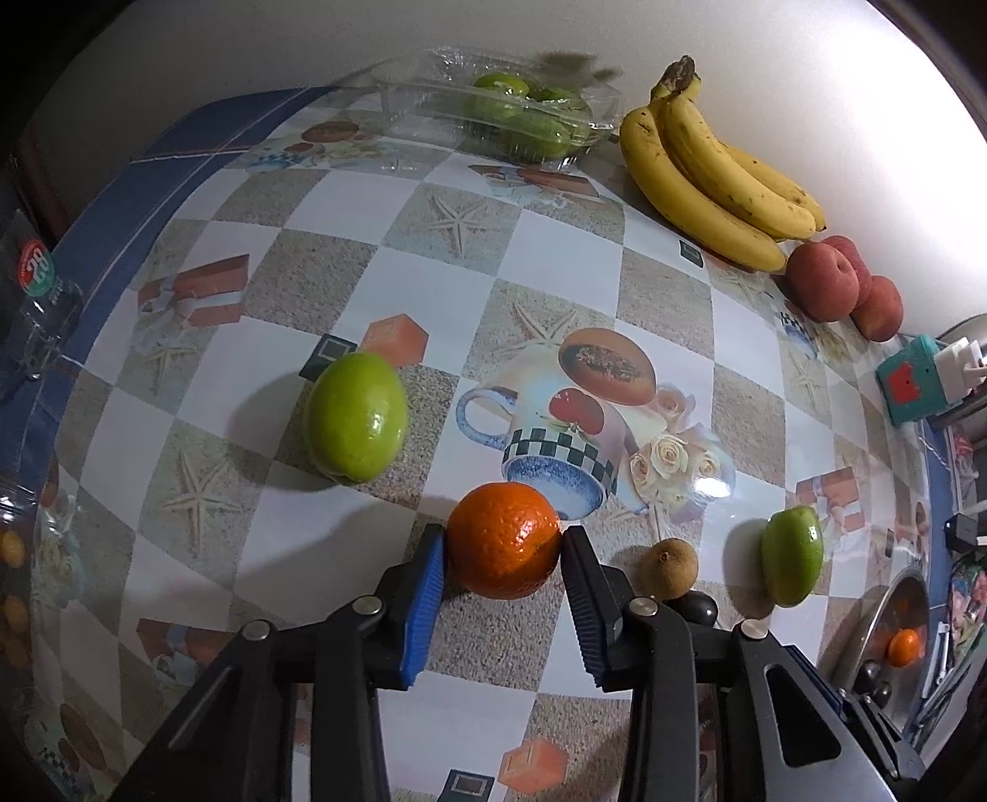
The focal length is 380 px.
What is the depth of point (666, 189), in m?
0.211
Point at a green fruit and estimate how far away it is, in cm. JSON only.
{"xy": [355, 424], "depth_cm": 11.8}
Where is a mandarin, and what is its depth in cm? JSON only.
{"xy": [505, 530], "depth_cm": 10.7}
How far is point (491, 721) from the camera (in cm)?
12.3
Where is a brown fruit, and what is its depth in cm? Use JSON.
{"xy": [670, 566], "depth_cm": 13.5}
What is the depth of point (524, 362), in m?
0.175
